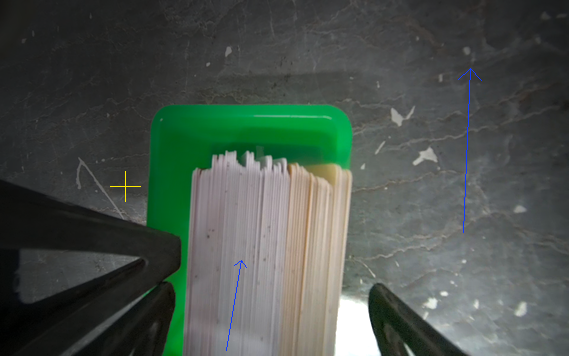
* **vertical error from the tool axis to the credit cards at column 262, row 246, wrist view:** 0.03 m up.
